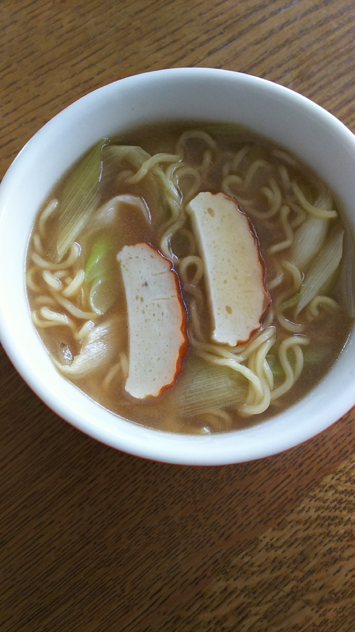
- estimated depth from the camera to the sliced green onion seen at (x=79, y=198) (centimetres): 28.2
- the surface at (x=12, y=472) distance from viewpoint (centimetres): 28.4
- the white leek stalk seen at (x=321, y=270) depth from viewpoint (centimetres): 28.3
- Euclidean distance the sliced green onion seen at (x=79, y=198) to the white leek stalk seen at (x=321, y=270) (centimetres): 10.5
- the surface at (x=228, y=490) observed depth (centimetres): 28.5
